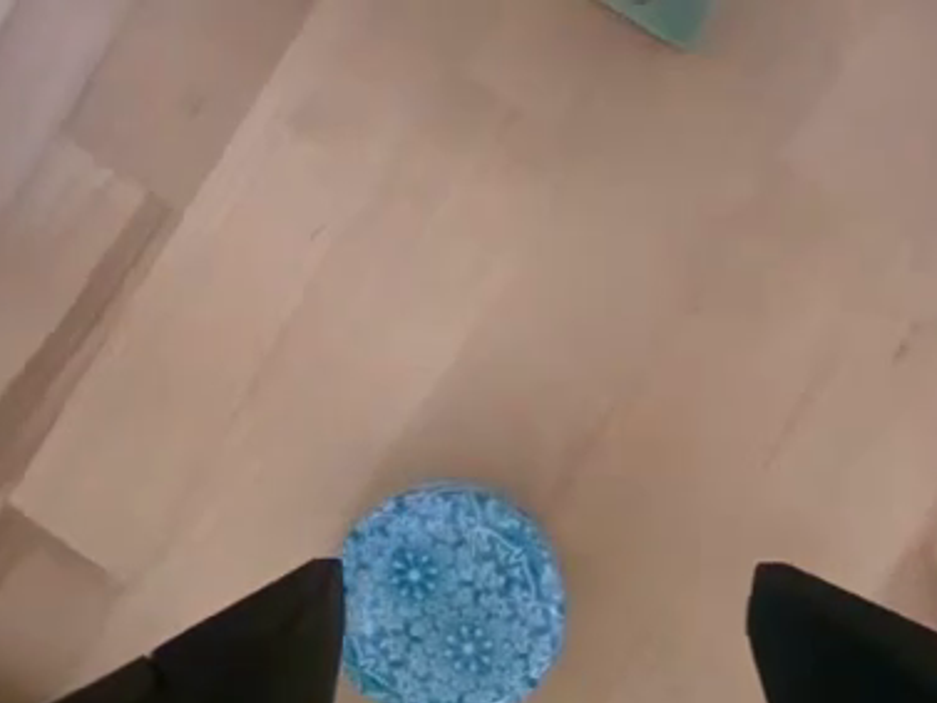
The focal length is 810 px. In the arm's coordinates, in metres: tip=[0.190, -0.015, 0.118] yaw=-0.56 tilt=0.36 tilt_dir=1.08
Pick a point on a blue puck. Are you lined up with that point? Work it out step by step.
Blue puck: at (456, 604)
Spot straight below the gripper: (521, 533)
Offset right in the picture ≈ -0.017 m
Offset up in the picture ≈ -0.018 m
Picture right, in the arm's axes = (cos(yaw), sin(yaw)) = (cos(-0.56), sin(-0.56)) = (0.847, -0.531)
Picture up, in the arm's axes = (-sin(yaw), cos(yaw)) = (0.531, 0.847)
Move = offset right · picture right + offset up · picture up = -0.017 · (0.847, -0.531) + (-0.018) · (0.531, 0.847) = (-0.024, -0.006) m
Target = tip + move = (0.190, -0.015) + (-0.024, -0.006) = (0.166, -0.021) m
Distance to move = √((-0.024)² + (-0.006)²) = 0.025 m
Lined up (within 0.02 m)? 0.025 ≥ 0.02, so no
